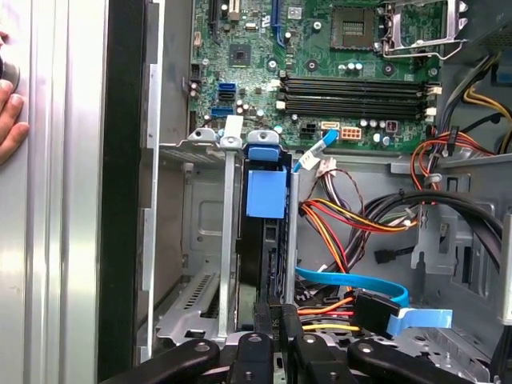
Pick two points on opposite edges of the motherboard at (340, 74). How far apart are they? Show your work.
True size ≈ 24.1 cm
Edge pixels: (191, 69), (437, 78)
Size in pixels = √((437 - 191)² + (78 - 69)²) = 246 px
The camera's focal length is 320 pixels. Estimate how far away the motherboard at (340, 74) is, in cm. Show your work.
Depth = focal length · true size / size in pixels = 320 · 24.1 / 246 = 31.3 cm
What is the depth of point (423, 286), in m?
0.32
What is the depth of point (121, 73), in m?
0.16
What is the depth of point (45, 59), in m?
0.34
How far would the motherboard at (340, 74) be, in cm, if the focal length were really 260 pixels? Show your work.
Depth = focal length · true size / size in pixels = 260 · 24.1 / 246 = 25.5 cm
